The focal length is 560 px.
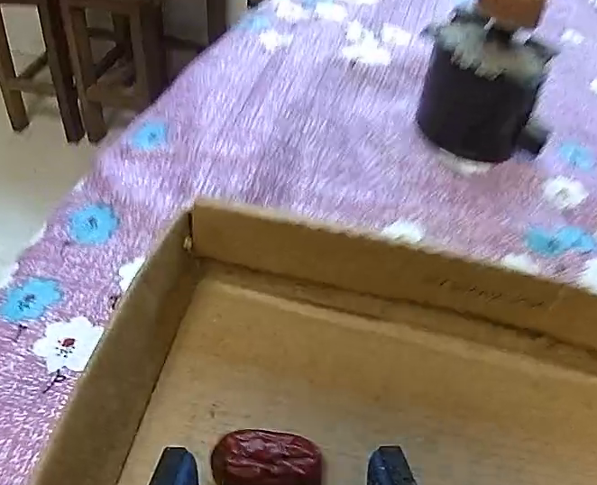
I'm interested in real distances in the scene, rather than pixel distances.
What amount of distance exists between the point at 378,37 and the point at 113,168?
19.2 cm

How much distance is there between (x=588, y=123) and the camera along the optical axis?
31.4 centimetres

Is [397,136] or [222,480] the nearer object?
[222,480]

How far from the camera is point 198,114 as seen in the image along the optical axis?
263 mm

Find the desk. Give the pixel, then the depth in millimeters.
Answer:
(308,134), 262 millimeters

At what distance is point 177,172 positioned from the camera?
0.234m

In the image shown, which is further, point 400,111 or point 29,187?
point 29,187

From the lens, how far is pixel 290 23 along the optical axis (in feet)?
1.091

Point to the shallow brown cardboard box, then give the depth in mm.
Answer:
(452, 306), 183 mm

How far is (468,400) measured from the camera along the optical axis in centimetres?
17.8

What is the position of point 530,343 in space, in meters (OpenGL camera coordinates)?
(0.085, -0.034, -0.188)

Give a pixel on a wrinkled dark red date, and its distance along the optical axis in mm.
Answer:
[264, 467], 140 mm

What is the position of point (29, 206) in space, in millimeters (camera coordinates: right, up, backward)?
(-655, 103, -1252)

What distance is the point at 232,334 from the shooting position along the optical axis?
7.31 inches

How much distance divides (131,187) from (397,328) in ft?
0.403

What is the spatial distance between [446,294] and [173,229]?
0.091 m

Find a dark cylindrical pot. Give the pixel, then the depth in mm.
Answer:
(483, 108), 249 mm

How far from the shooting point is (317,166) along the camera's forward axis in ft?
0.816

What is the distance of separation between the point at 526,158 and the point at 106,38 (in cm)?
140.7

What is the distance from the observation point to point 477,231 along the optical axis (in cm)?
23.5

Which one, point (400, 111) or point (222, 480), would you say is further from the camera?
point (400, 111)
